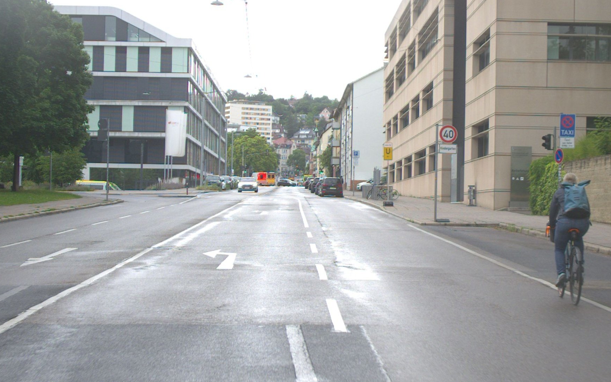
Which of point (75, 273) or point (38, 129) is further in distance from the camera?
point (38, 129)

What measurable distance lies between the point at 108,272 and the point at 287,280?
9.05 feet

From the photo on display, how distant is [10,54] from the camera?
217 feet

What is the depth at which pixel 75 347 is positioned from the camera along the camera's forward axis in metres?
10.5

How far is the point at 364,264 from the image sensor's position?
67.4 ft

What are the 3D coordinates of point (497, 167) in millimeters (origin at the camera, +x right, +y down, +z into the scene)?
(8947, -1075, 55978)

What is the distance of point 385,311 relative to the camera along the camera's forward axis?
1342 cm

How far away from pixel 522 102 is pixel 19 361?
46.1m

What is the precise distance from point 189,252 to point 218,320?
34.5ft

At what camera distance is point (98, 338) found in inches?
440

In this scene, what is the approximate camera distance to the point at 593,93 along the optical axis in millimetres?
53989

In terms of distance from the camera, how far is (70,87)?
2929 inches

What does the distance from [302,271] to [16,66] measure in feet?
162

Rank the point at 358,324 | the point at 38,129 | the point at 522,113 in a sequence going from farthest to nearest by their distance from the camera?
the point at 38,129 > the point at 522,113 > the point at 358,324

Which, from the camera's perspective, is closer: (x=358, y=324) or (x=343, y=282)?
(x=358, y=324)

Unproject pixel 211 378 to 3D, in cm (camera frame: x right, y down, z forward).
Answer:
(-71, 140, 900)

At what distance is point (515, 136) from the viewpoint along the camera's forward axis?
54.0 m

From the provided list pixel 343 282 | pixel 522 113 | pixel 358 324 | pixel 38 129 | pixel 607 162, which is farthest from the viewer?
pixel 38 129

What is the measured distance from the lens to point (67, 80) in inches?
2962

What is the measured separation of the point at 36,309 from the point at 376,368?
5165 mm

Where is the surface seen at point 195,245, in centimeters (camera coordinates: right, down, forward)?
(-231, 114, 2524)

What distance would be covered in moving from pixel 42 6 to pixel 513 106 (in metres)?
32.5

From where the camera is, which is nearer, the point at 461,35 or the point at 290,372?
the point at 290,372
